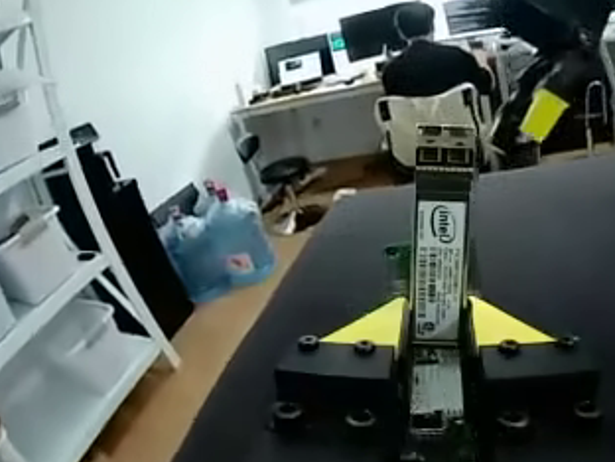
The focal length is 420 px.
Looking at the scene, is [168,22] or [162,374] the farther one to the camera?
[168,22]

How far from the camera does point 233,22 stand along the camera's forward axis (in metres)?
2.872

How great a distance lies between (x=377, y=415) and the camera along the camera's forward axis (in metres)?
0.078

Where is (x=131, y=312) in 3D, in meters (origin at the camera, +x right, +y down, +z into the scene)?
(-0.805, 0.387, 1.724)

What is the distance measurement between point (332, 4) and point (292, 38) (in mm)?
444

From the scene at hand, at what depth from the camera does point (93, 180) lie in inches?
67.98

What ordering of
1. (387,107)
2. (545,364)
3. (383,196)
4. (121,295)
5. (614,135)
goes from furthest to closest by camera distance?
1. (614,135)
2. (387,107)
3. (121,295)
4. (383,196)
5. (545,364)

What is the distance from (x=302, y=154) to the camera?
350.3 centimetres

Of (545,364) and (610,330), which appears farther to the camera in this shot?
(610,330)

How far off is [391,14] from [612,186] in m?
2.513

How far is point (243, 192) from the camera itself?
297.4cm

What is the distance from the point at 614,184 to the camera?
0.501m

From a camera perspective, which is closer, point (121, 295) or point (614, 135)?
point (121, 295)

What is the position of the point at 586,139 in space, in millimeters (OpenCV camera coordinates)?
(1577, -486, 1936)

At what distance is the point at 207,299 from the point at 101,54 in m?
1.372

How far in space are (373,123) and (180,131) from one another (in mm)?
1484

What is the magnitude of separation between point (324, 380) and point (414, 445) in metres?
0.116

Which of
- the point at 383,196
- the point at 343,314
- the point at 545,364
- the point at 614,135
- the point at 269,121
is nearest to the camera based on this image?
the point at 545,364

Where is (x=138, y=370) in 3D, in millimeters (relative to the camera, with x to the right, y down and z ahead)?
(-702, 568, 1511)

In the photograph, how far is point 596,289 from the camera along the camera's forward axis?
36.0 cm

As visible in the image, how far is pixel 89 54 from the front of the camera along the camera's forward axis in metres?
1.834

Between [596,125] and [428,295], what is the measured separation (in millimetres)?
2381

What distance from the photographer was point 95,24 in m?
1.841
